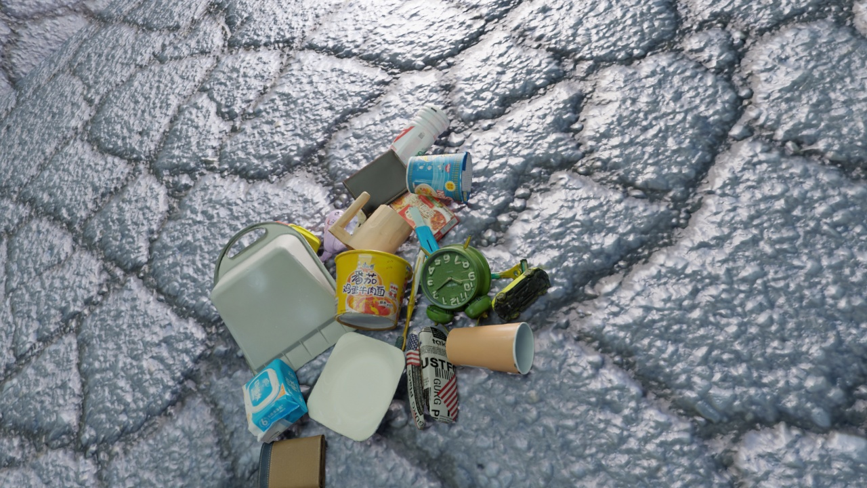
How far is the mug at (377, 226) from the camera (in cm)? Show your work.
Edges: (347, 209), (396, 250)
Actual size ≈ 12.2 cm
Size in the image = √((396 - 347)² + (250 - 209)²) = 64 px
Focal length ≈ 620 px
Depth = focal length × actual size / size in the image = 620 × 12.2 / 64 = 118.2 cm
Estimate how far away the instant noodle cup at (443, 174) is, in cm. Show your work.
Edges: (406, 177), (472, 177)
Actual size ≈ 12.4 cm
Size in the image = 472 - 406 = 66 px
Depth = focal length × actual size / size in the image = 620 × 12.4 / 66 = 116.5 cm
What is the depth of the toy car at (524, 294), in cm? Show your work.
Edges: (497, 314), (546, 272)
Actual size ≈ 10.5 cm
Size in the image = √((546 - 497)² + (314 - 272)²) = 65 px
Depth = focal length × actual size / size in the image = 620 × 10.5 / 65 = 100.2 cm
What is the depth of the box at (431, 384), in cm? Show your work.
Edges: (424, 327), (438, 421)
Actual size ≈ 15.3 cm
Size in the image = √((438 - 424)² + (421 - 327)²) = 95 px
Depth = focal length × actual size / size in the image = 620 × 15.3 / 95 = 99.9 cm
